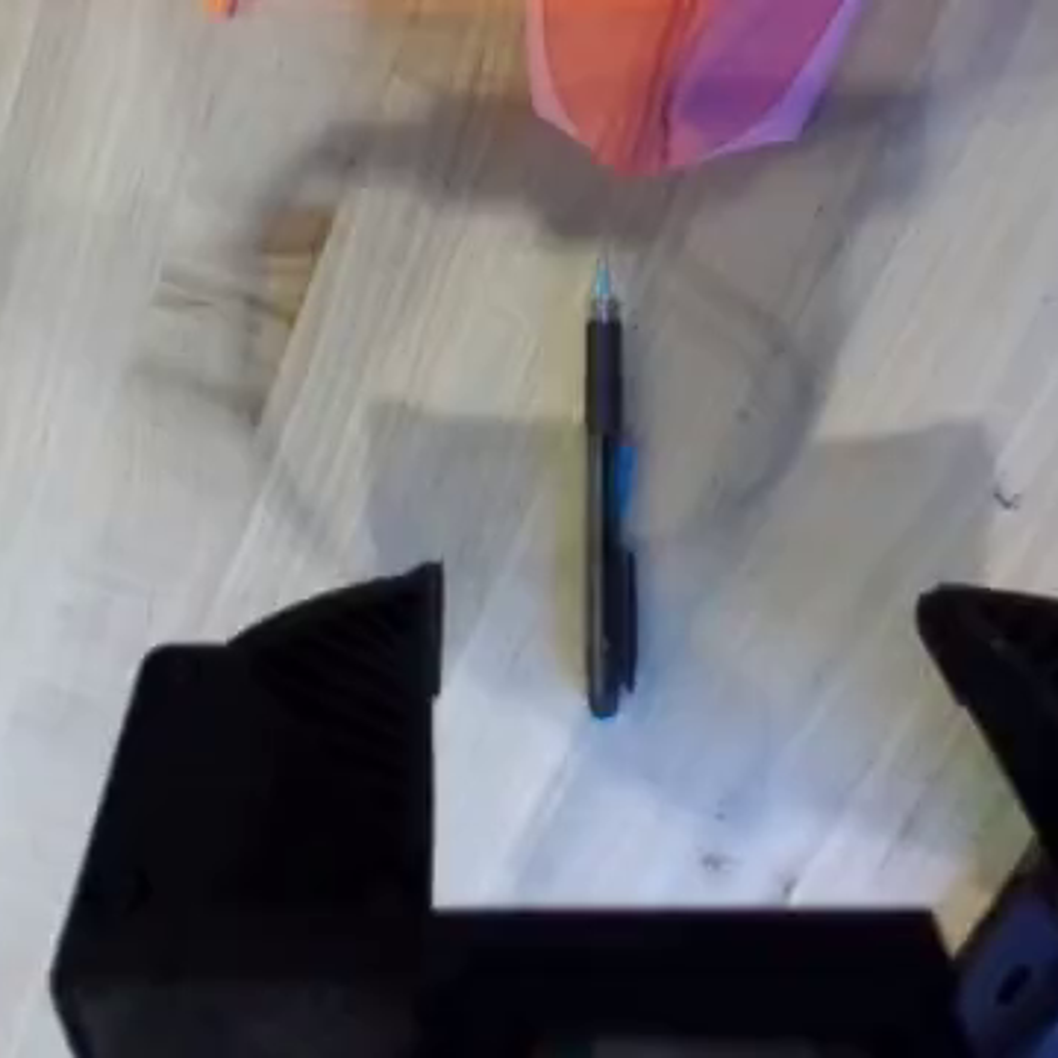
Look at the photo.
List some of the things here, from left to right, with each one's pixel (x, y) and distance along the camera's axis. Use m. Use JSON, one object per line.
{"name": "black pen", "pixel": [609, 595], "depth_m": 0.341}
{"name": "orange and purple object", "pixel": [648, 86], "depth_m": 0.251}

